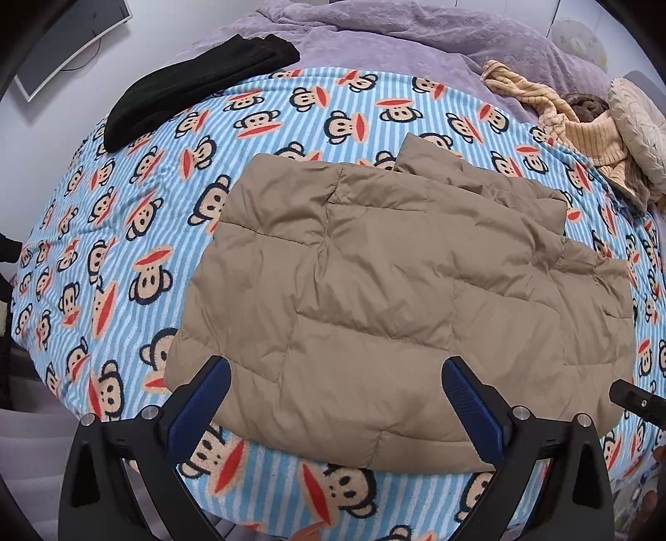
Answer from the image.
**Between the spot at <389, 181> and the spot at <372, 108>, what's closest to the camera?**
The spot at <389, 181>.

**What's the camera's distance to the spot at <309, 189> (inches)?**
9.2 inches.

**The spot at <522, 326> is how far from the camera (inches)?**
7.0 inches.

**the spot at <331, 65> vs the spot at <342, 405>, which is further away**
The spot at <331, 65>.

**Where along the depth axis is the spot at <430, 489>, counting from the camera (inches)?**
6.9 inches.

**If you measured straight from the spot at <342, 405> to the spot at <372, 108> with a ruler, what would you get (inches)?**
17.3 inches.

